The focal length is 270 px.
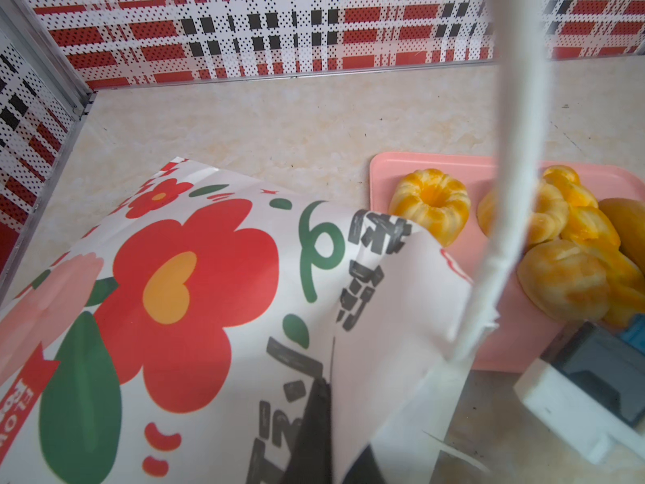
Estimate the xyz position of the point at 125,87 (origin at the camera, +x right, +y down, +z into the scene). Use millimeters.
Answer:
(-364, -269, 511)

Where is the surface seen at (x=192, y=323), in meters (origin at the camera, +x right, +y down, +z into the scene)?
(-0.057, 0.034, 0.121)

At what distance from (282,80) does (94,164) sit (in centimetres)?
32.1

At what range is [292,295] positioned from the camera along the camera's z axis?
4.75 inches

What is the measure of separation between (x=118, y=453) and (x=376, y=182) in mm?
339

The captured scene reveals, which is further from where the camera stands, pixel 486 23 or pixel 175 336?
pixel 486 23

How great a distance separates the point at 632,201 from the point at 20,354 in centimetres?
55.6

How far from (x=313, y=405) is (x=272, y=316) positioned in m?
0.046

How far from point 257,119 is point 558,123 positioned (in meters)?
0.503

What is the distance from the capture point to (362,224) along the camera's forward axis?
0.420 feet

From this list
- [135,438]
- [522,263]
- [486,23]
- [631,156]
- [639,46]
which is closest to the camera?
[135,438]

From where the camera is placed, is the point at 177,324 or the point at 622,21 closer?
the point at 177,324

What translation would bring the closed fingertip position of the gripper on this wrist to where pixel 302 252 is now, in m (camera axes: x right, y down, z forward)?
(-0.011, -0.045, 0.034)

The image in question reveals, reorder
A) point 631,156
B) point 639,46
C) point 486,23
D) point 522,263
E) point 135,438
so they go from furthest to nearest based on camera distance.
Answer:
point 639,46 → point 486,23 → point 631,156 → point 522,263 → point 135,438

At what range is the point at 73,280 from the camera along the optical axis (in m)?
0.166

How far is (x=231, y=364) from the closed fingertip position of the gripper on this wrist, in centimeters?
4.3

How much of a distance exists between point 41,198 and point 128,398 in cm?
47.8

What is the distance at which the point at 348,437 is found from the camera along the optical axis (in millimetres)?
65

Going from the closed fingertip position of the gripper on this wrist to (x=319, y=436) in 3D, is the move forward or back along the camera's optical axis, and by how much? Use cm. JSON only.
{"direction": "back", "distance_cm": 2.6}

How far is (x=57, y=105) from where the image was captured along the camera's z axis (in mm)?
474

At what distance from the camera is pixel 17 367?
5.46 inches

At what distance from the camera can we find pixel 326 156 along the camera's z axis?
15.67 inches

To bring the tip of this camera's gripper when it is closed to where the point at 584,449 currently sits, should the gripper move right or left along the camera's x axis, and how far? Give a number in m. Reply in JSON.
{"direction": "right", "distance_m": 0.099}

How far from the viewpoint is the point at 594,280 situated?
0.250 m

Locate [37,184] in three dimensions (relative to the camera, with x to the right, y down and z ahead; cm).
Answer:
(-43.2, -8.2, 42.3)

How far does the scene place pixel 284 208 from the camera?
0.497 feet

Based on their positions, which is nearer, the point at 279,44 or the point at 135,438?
the point at 135,438
